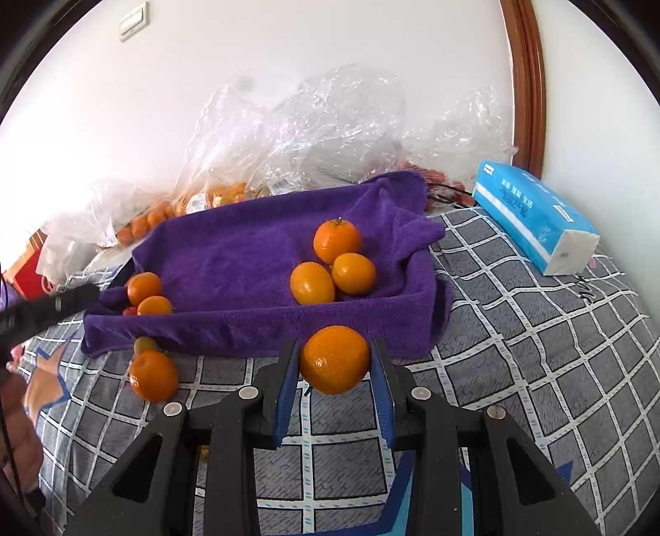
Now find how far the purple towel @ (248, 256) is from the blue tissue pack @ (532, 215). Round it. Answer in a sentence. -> The real-world distance between the blue tissue pack @ (532, 215) and the purple towel @ (248, 256) is approximately 30 cm.
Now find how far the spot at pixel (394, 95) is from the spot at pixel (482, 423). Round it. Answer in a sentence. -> The real-world distance between the spot at pixel (482, 423) and the spot at pixel (394, 95) is approximately 30 cm.
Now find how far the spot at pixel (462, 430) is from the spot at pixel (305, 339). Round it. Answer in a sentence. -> The real-world distance between the spot at pixel (305, 339) and the spot at pixel (462, 430) is approximately 11 cm.
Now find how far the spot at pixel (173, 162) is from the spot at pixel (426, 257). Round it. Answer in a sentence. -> The real-world distance between the spot at pixel (426, 257) and the spot at pixel (173, 162) is approximately 52 cm.
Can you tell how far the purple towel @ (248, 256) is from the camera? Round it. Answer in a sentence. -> The purple towel @ (248, 256) is at a depth of 26 cm.
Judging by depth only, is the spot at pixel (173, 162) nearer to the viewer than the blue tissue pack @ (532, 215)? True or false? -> False
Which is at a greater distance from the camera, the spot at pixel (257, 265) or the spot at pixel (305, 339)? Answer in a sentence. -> Between the spot at pixel (257, 265) and the spot at pixel (305, 339), the more distant from the lens is the spot at pixel (257, 265).
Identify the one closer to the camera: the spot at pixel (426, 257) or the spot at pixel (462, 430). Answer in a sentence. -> Of the two, the spot at pixel (426, 257) and the spot at pixel (462, 430), the one nearest the camera is the spot at pixel (462, 430).
